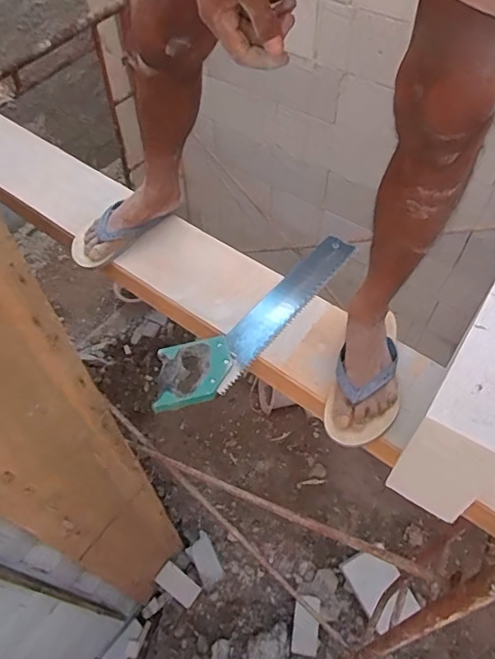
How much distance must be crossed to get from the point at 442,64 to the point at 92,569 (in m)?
1.599

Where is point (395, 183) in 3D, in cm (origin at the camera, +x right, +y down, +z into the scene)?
(16.3, -16.0, 54.6)

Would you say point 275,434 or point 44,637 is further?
point 275,434

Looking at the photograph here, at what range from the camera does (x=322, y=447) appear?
8.263ft

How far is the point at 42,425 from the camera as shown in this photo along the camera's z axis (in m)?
0.970

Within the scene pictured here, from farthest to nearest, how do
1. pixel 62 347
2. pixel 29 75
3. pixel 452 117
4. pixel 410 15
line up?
1. pixel 29 75
2. pixel 410 15
3. pixel 62 347
4. pixel 452 117

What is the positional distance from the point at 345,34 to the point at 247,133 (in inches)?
24.92

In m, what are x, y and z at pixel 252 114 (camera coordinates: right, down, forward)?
(0.019, -0.892, 2.061)

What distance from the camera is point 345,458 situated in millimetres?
2473

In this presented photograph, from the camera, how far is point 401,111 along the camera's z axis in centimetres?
46.2

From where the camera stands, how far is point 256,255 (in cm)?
227.0

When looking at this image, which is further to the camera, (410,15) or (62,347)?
(410,15)

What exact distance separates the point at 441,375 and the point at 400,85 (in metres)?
0.531

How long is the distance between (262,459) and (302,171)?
1400 mm

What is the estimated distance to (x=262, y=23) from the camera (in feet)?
1.416

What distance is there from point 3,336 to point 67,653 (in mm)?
1486

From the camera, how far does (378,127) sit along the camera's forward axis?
1.726 m

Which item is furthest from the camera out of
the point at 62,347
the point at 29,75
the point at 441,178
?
the point at 29,75

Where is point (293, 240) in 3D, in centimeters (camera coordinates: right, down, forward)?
(20.5, -39.5, 219.7)

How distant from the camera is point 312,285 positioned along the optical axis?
94.9cm

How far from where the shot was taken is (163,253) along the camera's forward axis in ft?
3.298

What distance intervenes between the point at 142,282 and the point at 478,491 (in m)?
0.688
